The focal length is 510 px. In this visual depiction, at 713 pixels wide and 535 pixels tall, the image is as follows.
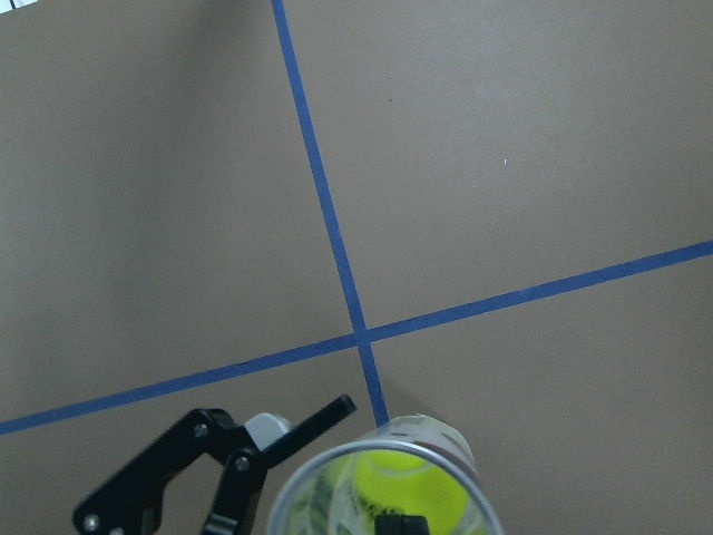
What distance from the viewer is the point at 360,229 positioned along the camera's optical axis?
0.412 metres

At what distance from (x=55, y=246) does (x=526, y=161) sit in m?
0.403

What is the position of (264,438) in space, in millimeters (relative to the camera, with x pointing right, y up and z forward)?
(-38, -72, 213)

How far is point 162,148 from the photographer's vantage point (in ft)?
1.483

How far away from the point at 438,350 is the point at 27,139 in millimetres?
417

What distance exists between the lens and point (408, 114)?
0.428 metres

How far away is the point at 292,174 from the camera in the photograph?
0.430 meters

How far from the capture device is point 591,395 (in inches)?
14.27

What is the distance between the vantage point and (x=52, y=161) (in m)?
0.465

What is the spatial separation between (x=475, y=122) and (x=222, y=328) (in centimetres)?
26.3

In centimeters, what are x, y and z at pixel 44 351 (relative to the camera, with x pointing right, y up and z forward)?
(-26.0, -7.1, 42.6)

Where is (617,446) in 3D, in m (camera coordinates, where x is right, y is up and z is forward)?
(0.180, -0.125, 0.353)

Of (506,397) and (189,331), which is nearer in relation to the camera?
(506,397)

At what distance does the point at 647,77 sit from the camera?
0.407 meters

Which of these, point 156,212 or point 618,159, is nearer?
point 618,159

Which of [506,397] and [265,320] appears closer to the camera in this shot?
[506,397]

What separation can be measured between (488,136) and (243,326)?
24.8cm

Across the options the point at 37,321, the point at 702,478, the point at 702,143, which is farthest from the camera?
the point at 37,321

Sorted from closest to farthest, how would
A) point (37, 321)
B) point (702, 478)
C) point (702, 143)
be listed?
point (702, 478) < point (702, 143) < point (37, 321)

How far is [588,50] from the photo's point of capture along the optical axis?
418 mm

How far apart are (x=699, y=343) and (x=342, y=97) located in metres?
0.331

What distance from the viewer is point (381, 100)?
434 mm

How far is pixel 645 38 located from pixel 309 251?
32.2 centimetres
